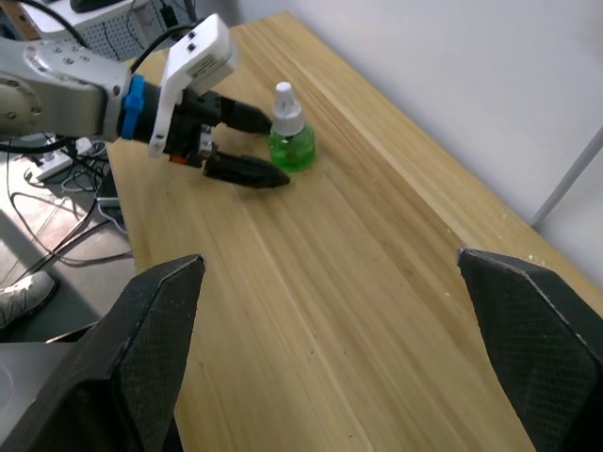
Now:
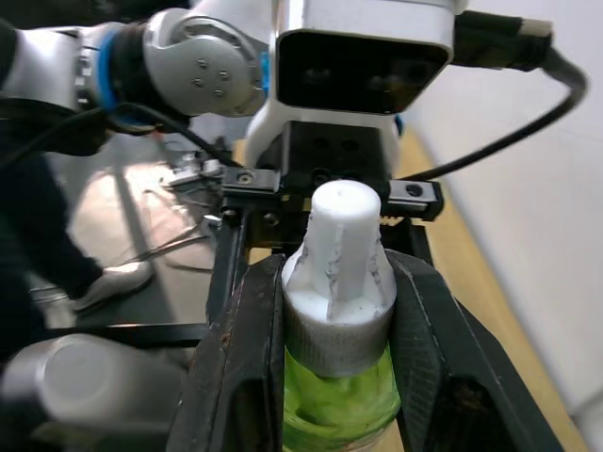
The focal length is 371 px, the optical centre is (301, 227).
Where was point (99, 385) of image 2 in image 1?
[0, 403]
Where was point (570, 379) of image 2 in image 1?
[523, 194]
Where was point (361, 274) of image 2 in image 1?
moved
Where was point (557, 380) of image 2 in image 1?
[511, 201]
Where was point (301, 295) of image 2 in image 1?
moved
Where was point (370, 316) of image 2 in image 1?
moved
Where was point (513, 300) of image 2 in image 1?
[446, 145]
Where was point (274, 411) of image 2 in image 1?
on the gripper
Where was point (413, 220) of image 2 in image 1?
moved
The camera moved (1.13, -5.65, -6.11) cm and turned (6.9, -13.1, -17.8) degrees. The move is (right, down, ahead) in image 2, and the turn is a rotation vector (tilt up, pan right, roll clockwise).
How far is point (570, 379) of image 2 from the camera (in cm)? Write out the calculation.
In image 1: (523, 194)
Lens distortion: small
Corrected for the turn = (523, 194) rotated by (-6.9, 13.1, 17.8) degrees = (653, 335)
Disparity in x = 653 - 570 = 83 px
Pixels from centre = 653 - 301 = 352 px
Depth = (focal length · move right - pixels from centre · move ahead) / disparity = (371 · 1.13 - 352 · (-6.11)) / 83 = (419.23 - (-2150.72)) / 83 = 2569.95 / 83 = 31.0 cm
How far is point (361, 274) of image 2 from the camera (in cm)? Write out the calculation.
In image 1: it moved, so can't triangulate
Depth by eye ≈ 7.3 cm
